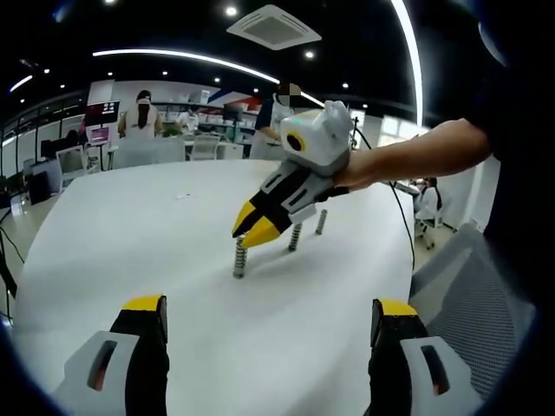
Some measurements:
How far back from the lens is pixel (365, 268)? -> 0.303 meters
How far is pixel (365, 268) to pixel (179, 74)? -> 5.677 meters
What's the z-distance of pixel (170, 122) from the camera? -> 3.832 meters
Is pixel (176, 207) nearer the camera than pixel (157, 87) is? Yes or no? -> yes
